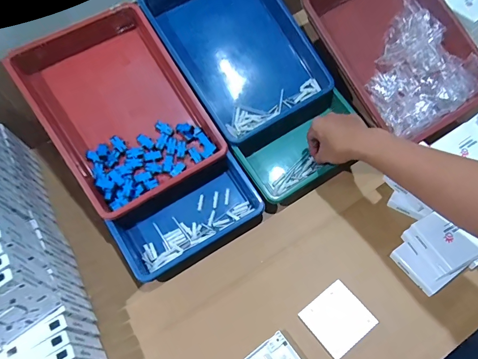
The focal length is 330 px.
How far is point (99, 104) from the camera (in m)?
0.530
